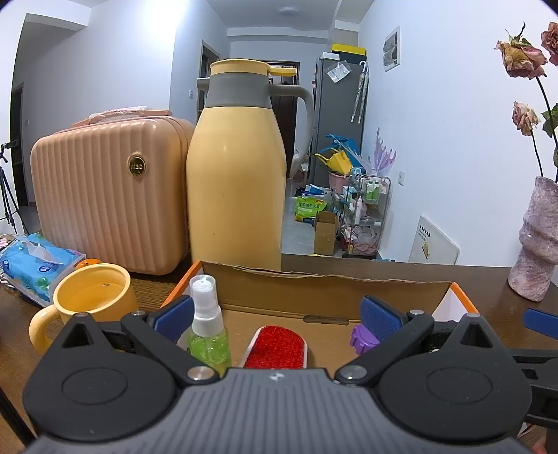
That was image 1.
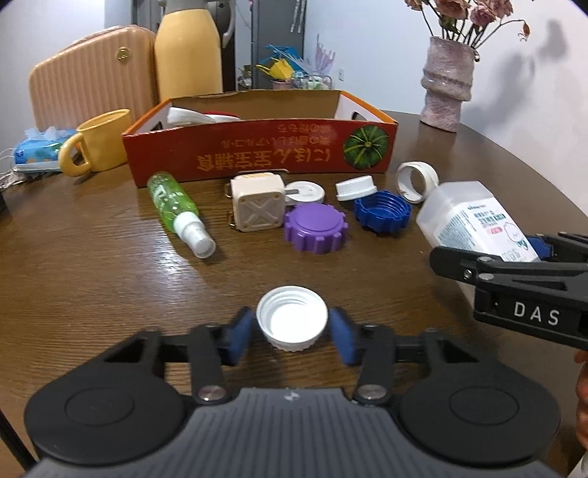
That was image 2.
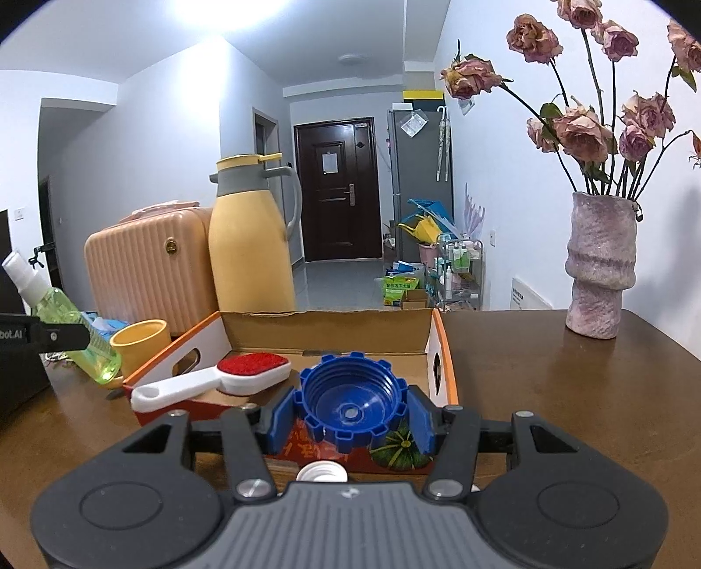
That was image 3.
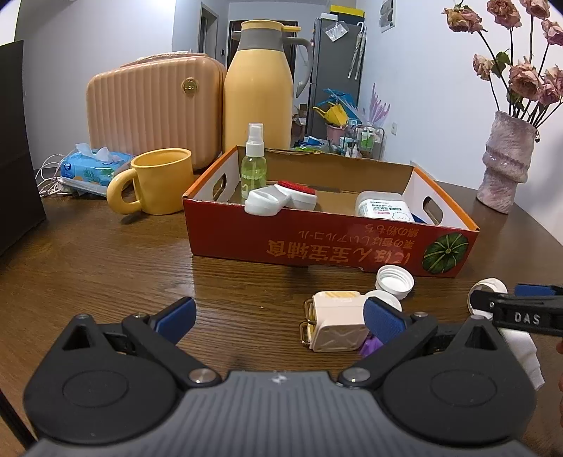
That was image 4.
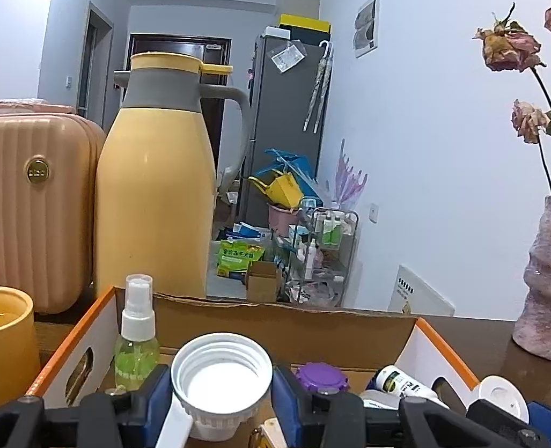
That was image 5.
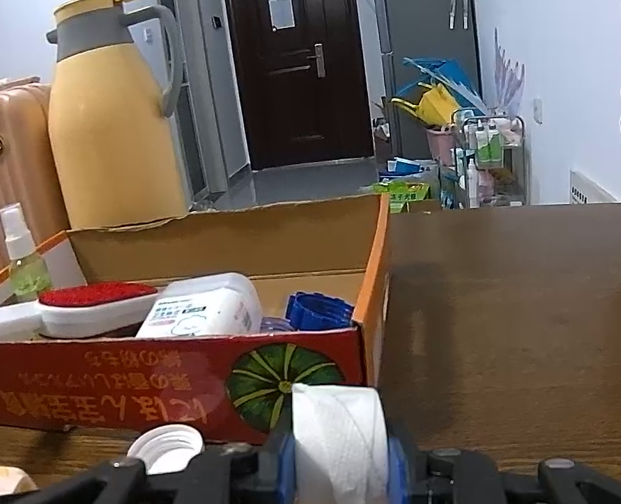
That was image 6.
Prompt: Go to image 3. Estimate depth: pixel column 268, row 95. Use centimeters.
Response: About 334.8 cm.

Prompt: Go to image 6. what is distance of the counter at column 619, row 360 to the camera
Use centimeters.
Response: About 27.5 cm.

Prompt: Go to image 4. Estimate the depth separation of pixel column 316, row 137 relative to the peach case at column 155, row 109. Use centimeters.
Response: About 249.9 cm.

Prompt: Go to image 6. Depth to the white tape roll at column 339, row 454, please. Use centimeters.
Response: About 12.6 cm.

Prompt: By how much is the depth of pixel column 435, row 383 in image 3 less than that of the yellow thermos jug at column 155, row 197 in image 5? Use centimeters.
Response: 6.0 cm.

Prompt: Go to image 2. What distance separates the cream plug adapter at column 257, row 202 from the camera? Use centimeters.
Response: About 21.9 cm.

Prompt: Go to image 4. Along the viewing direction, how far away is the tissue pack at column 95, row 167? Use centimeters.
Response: About 36.4 cm.

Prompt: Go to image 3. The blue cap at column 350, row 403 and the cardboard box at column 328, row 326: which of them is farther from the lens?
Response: The cardboard box.

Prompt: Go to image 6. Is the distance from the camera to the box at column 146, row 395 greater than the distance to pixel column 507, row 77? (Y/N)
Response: N.

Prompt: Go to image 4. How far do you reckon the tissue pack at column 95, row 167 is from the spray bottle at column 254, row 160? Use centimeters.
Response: About 29.6 cm.

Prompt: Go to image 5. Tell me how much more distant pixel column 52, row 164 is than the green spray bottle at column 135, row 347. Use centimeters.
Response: About 12.2 cm.

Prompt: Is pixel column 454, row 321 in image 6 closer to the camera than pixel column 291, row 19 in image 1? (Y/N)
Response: Y.

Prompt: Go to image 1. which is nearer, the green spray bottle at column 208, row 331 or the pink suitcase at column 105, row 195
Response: The green spray bottle.

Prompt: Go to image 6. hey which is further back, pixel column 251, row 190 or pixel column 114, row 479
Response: Pixel column 251, row 190.

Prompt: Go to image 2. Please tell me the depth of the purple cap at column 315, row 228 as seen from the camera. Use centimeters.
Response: About 21.4 cm.

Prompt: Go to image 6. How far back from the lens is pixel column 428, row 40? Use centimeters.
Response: About 274.0 cm.

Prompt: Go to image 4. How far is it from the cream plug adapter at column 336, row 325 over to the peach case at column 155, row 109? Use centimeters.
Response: About 47.6 cm.

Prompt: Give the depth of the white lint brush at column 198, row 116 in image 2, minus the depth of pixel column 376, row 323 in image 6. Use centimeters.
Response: -5.1 cm.

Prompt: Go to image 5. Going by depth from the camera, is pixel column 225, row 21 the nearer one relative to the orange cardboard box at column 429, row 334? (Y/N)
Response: N.

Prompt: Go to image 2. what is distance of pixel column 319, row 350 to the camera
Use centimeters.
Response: About 15.2 cm.

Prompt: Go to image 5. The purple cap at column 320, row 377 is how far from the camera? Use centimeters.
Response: About 35.6 cm.

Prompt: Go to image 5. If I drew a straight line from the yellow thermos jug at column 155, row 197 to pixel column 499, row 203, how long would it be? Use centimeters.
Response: About 96.6 cm.

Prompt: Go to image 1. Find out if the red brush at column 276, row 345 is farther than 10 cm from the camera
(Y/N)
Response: Y.

